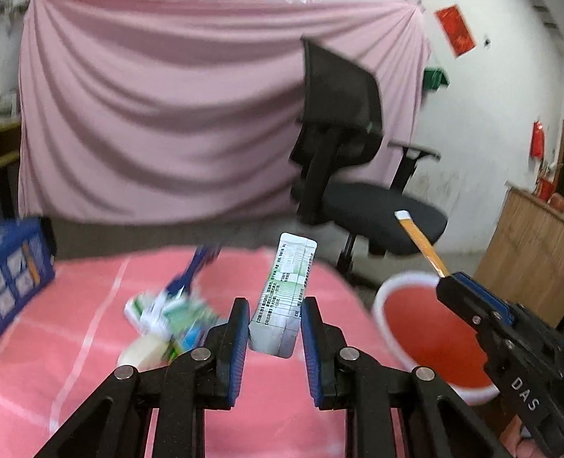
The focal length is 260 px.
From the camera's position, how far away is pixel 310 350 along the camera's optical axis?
0.086m

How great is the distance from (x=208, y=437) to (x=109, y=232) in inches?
46.98

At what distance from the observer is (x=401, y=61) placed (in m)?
0.941

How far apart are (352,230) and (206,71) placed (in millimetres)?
797

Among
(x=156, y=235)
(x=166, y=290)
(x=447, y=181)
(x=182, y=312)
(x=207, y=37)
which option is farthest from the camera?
(x=447, y=181)

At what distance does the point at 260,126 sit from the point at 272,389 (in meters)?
0.951

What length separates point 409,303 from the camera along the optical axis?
0.416 metres

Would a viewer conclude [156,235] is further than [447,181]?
No

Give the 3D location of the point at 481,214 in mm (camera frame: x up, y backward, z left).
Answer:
(146, -1642, -1665)

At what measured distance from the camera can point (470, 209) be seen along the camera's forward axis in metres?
1.580

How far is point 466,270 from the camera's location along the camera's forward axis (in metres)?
1.505

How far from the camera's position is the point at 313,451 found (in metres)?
0.127

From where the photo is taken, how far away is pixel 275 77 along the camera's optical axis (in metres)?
0.878

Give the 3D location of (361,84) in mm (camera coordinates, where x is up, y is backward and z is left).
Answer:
(577, -861, -319)

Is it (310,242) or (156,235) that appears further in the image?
(156,235)

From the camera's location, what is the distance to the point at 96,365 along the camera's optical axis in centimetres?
15.4

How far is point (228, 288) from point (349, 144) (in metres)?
0.810

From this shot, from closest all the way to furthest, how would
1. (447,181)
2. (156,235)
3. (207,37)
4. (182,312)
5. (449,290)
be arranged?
(449,290) < (182,312) < (207,37) < (156,235) < (447,181)

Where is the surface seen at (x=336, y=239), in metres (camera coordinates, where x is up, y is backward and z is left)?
(-0.054, -1.359, -0.293)

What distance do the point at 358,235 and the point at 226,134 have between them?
649mm

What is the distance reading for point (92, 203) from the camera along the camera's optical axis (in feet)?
2.745

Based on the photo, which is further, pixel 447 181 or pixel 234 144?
pixel 447 181

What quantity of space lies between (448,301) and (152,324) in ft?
0.800
